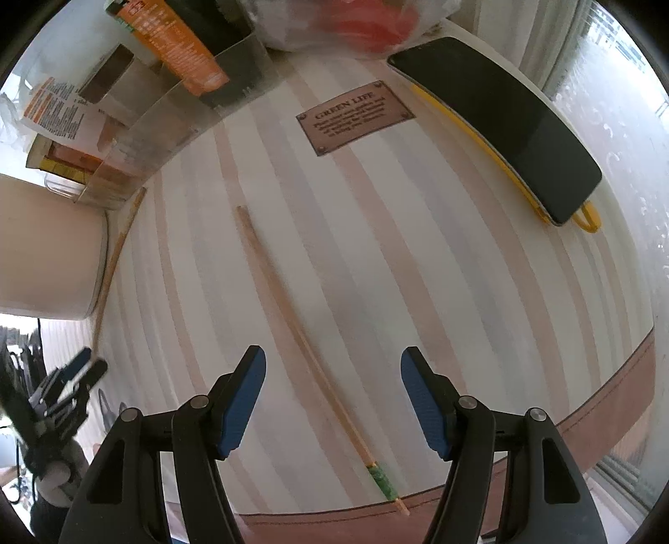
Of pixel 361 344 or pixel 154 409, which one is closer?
pixel 361 344

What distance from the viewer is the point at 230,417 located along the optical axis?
70 mm

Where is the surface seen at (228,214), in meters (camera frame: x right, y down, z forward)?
(-0.074, -0.050, 0.169)

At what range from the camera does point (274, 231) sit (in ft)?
0.523

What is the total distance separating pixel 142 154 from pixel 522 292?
12.24 inches

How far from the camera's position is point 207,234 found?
0.564 ft

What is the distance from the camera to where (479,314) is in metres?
0.130

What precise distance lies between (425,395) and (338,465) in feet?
0.336

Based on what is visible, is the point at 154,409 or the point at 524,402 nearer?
the point at 524,402

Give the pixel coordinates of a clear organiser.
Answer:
[167, 117]

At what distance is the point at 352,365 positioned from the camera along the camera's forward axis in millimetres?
142

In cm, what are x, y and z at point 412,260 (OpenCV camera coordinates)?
(4.5, -1.3, 14.0)

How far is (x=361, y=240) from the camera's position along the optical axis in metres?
0.147

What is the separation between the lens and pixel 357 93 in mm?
154

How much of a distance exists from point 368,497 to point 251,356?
0.436 feet

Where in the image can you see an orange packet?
[175,46]

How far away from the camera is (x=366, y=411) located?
0.138 m

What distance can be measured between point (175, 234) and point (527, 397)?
0.927ft

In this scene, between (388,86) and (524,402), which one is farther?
(388,86)

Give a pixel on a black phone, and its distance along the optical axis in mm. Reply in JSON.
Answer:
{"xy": [502, 126], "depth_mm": 111}
